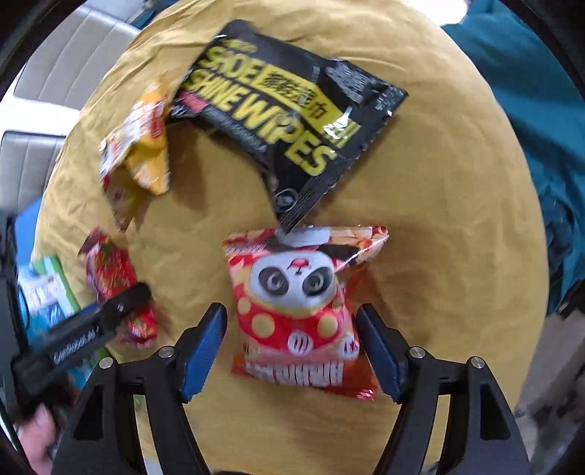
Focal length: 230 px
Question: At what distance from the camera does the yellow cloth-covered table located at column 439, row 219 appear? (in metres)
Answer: About 0.099 m.

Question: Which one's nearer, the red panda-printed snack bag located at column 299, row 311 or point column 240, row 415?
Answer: The red panda-printed snack bag located at column 299, row 311.

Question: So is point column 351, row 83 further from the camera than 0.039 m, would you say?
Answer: Yes.

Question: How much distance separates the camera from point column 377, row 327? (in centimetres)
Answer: About 8.9 cm.

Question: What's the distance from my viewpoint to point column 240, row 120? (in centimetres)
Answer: About 10.1 cm.

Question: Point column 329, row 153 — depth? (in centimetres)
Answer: About 9.7 cm.

